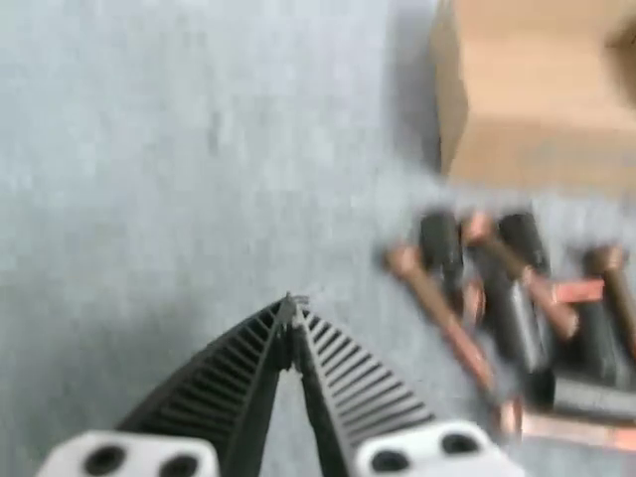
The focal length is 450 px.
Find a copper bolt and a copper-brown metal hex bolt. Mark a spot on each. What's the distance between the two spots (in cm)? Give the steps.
Copper bolt: pixel (402, 258), depth ≈ 21.3 cm
Copper-brown metal hex bolt: pixel (518, 421), depth ≈ 18.4 cm
Offset across the image ≈ 7.7 cm
Depth offset = 21.3 - 18.4 = 2.9 cm
Total distance = sqrt(offset across the image^2 + depth offset^2) = sqrt(7.7^2 + 2.9^2) = 8.2 cm
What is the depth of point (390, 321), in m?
0.206
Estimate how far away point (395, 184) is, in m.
0.246
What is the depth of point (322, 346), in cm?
10.6
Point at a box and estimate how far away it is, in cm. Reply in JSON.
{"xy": [535, 75], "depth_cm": 28.3}
